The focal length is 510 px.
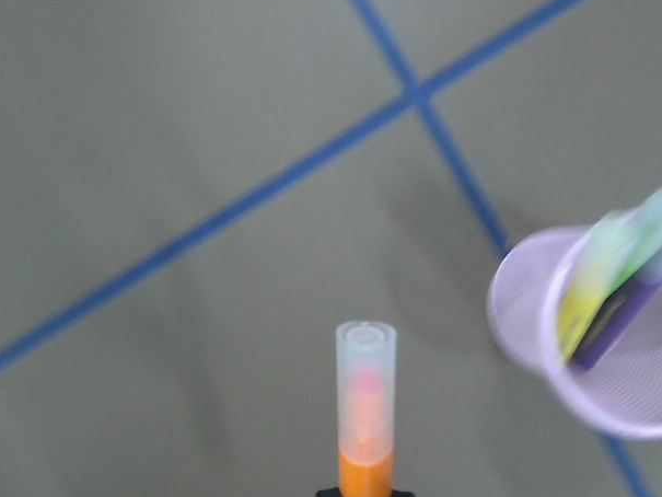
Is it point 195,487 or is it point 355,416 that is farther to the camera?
point 195,487

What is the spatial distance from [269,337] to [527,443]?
6.55 inches

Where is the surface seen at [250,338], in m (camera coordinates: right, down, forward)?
(-0.049, 0.055, 0.307)

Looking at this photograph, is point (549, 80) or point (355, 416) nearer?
point (355, 416)

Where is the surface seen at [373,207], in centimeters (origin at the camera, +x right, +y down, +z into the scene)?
(2.5, -2.4, 30.1)

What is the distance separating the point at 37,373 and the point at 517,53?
34.6 centimetres

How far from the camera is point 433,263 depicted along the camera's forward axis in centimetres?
30.0

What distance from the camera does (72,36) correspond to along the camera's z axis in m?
0.303

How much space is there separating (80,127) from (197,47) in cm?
8.6

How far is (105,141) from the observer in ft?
1.002

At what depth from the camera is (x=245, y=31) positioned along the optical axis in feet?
0.980

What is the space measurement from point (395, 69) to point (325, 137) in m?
0.057

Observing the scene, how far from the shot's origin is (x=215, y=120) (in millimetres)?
302

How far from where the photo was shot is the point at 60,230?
1.013 feet

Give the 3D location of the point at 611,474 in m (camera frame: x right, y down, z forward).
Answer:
(0.167, 0.135, 0.302)

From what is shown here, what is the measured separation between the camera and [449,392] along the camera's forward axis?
30.3cm

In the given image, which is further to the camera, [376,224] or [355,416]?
[376,224]

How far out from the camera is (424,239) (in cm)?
30.0

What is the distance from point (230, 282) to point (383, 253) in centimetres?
9.4

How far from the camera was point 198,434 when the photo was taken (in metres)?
0.310

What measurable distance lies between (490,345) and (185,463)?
198 mm
